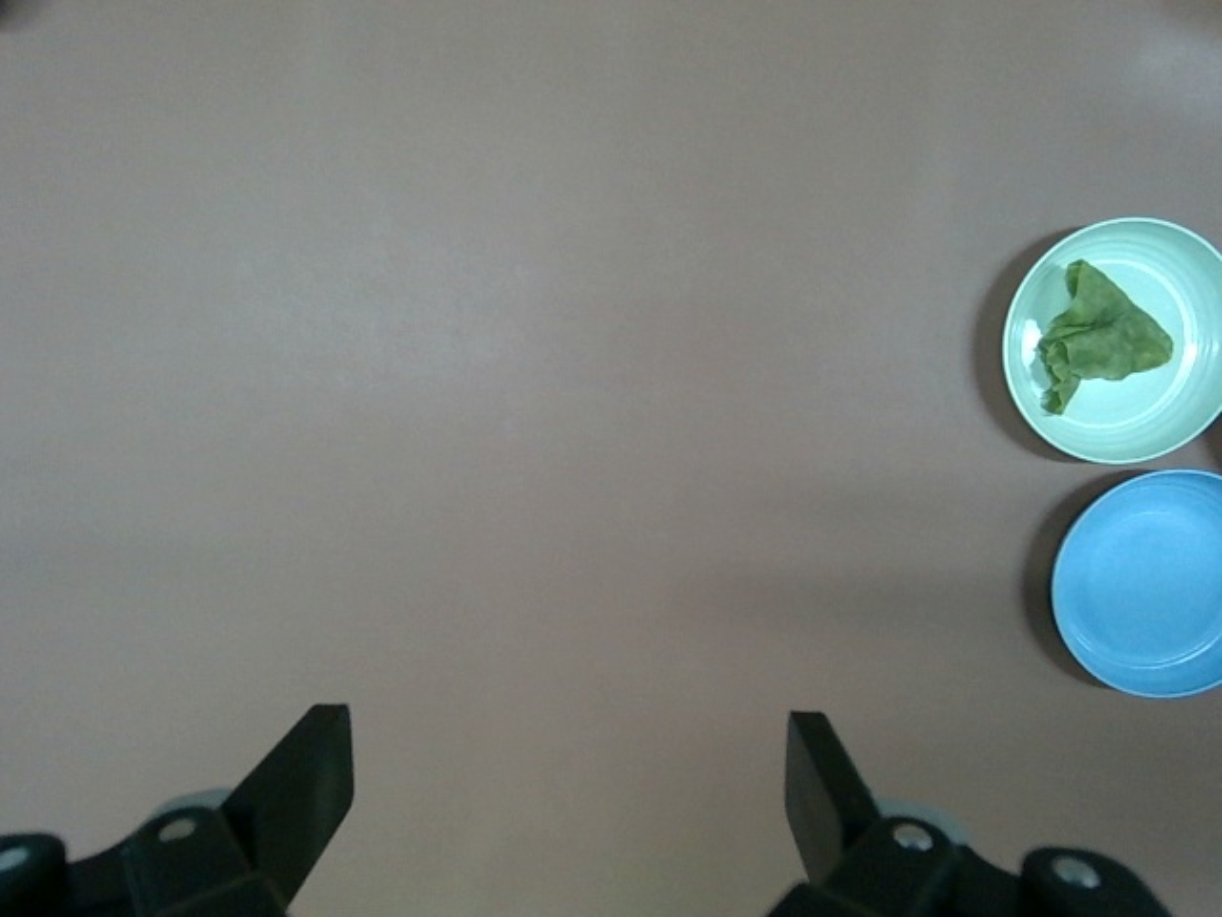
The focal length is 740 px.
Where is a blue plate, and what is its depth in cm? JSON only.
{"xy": [1146, 583], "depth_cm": 63.5}
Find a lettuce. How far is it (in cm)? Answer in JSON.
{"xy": [1093, 339], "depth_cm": 59.8}
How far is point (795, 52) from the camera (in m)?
0.60
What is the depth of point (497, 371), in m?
0.63
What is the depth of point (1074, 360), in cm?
60.3
